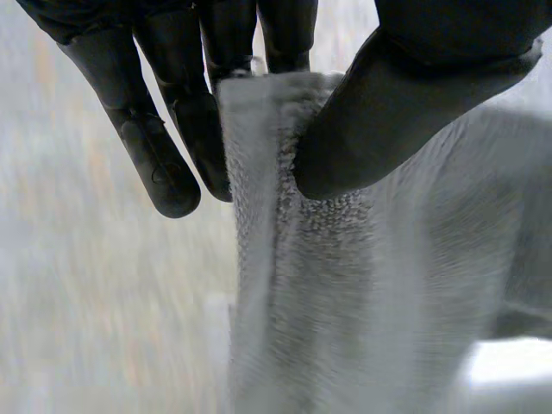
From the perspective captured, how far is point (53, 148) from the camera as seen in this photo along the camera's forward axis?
0.46 m

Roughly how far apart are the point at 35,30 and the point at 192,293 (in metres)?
0.43

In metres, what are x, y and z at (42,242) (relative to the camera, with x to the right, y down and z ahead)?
(-0.308, 0.043, 0.441)

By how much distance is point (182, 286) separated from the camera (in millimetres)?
496

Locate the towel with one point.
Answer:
(345,285)

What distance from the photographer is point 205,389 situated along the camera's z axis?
490 millimetres

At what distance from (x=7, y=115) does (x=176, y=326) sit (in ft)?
1.20

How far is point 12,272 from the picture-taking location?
1.399 feet

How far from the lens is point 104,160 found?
0.48 meters

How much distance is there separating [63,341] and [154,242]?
16.9 cm

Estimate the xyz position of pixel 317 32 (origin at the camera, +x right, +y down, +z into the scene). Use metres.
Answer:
(0.077, -0.335, 0.635)

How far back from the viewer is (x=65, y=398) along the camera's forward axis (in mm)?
430

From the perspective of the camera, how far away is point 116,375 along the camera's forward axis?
45.3cm

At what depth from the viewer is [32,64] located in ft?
1.52

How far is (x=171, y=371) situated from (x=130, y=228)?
0.21m
